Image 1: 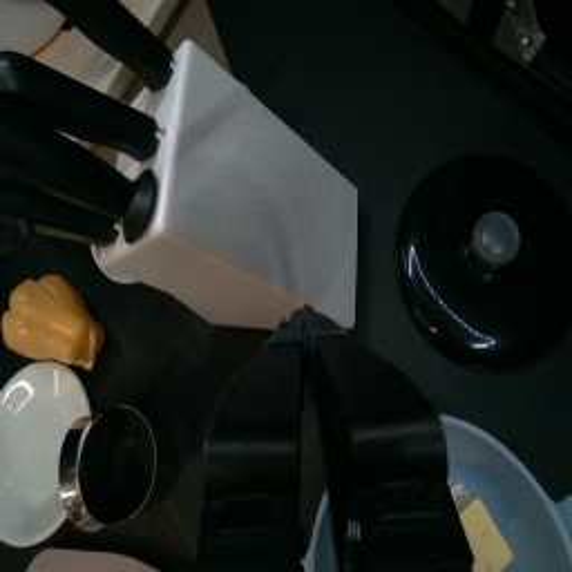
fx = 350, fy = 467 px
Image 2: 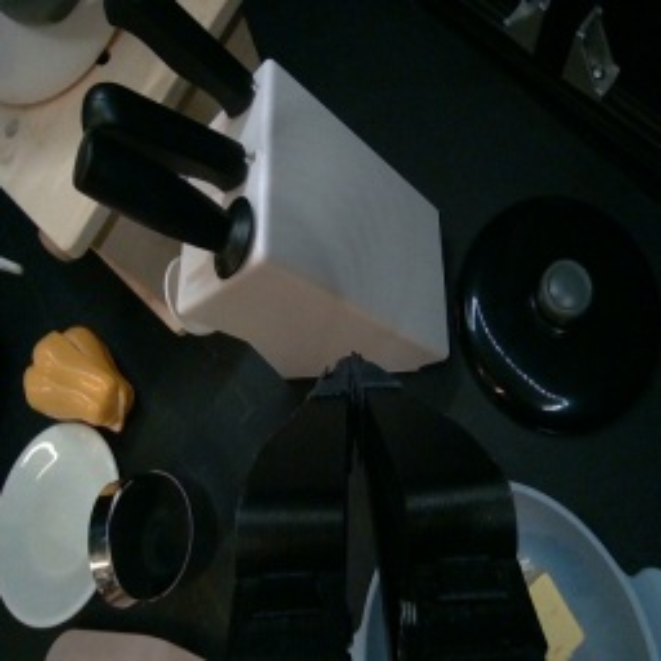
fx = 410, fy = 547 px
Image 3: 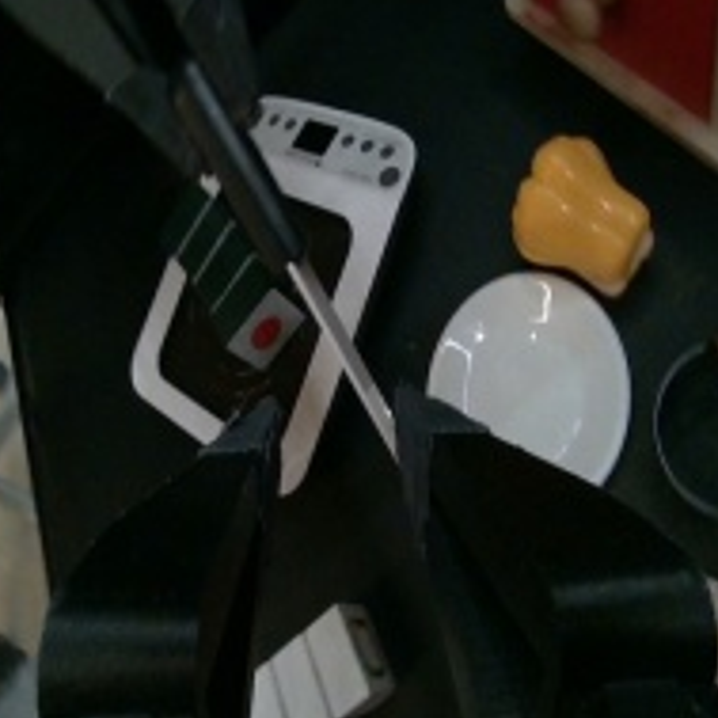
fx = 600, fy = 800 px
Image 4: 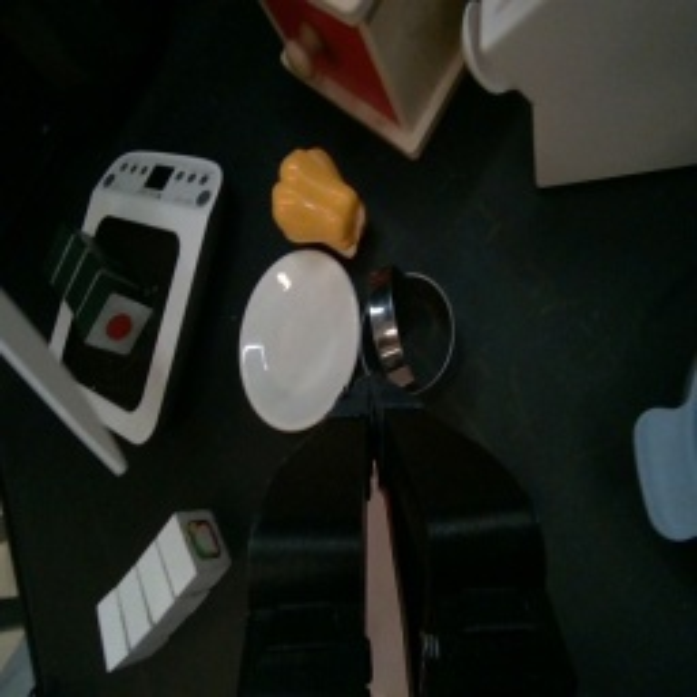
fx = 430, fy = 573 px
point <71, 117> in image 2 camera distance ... 21.1 cm
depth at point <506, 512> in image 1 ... 18.3 cm
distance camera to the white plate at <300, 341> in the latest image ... 30.9 cm
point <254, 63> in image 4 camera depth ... 39.3 cm
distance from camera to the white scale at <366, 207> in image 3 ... 34.3 cm
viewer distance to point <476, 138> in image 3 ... 36.5 cm
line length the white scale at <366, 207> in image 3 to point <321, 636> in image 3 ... 17.6 cm
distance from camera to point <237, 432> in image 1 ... 7.4 cm
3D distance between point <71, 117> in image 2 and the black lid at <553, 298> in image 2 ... 26.1 cm
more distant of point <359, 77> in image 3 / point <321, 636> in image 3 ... point <359, 77> in image 3
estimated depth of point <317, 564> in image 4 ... 7.1 cm
